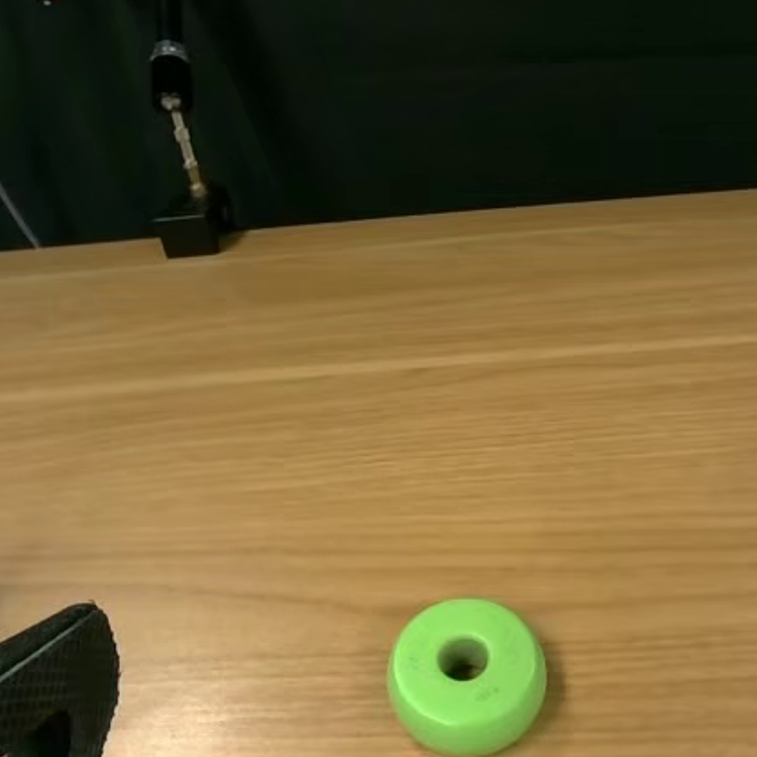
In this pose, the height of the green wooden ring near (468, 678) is 0.021 m.
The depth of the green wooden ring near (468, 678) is 0.243 m.
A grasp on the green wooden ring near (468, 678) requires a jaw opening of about 0.051 m.
